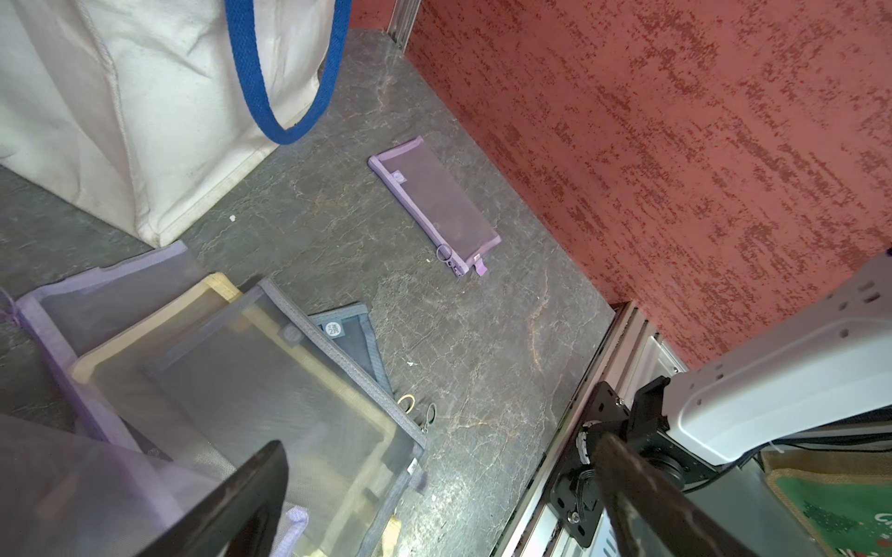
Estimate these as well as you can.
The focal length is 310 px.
[INFO] the purple pouch near (423, 184) L/R of the gripper: left
[INFO] the purple pouch near (423, 184) forward distance from tips along the tool axis (inches): 17.1
[INFO] forward fingertip travel left to the bag near (128, 128) (inches): 6.5
[INFO] the bag near (128, 128) horizontal side vs hand: left
